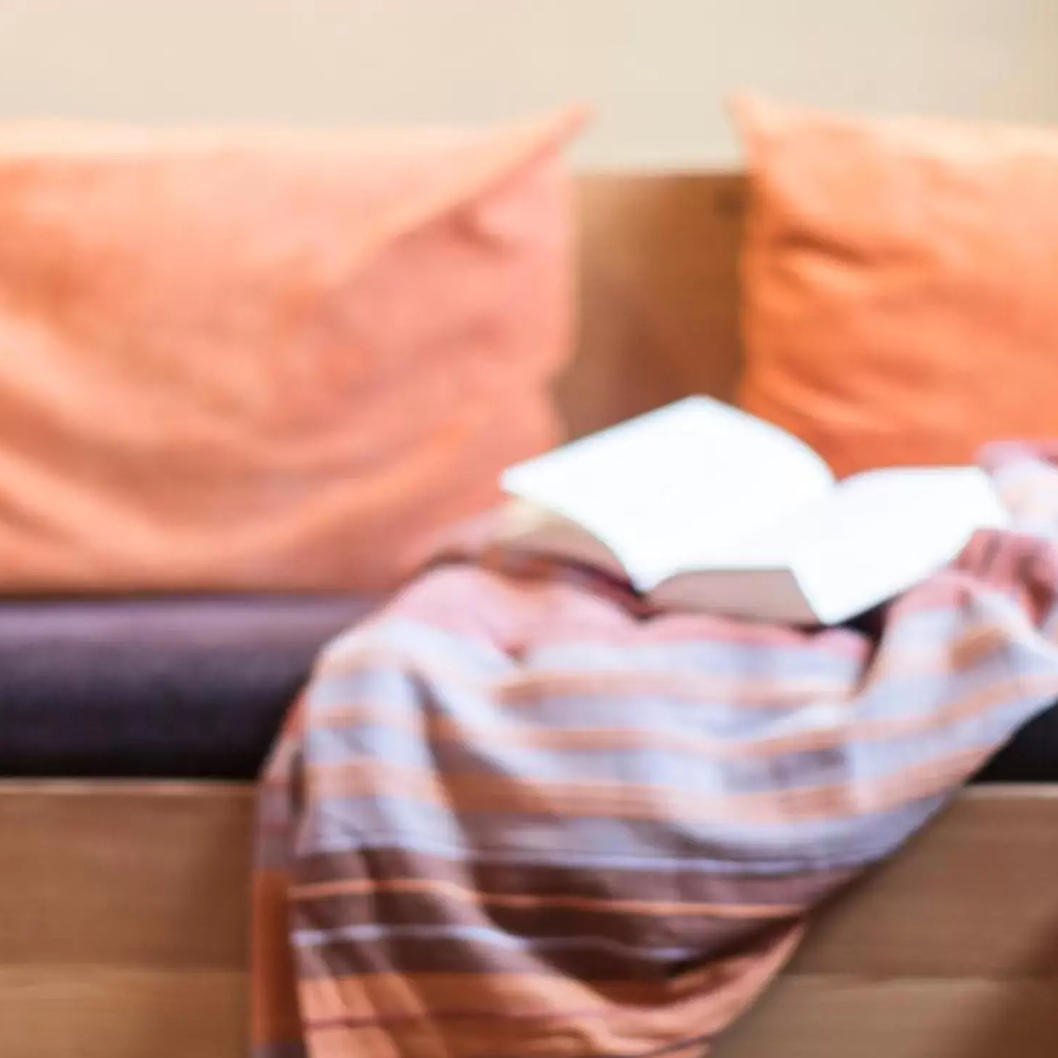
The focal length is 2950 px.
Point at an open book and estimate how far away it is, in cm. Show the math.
Position in the image: (743, 518)
Endpoints: (506, 492), (1002, 522)
Span in the image = sqrt((1002 - 506)^2 + (522 - 492)^2) = 497 px
Physical span: about 31.7 cm
Distance from the camera = focal length * physical span / span in the image = 2950 * 31.7 / 497 = 188.2 cm
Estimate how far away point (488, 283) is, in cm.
227.6
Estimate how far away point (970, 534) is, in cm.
188.5
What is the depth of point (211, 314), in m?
2.25
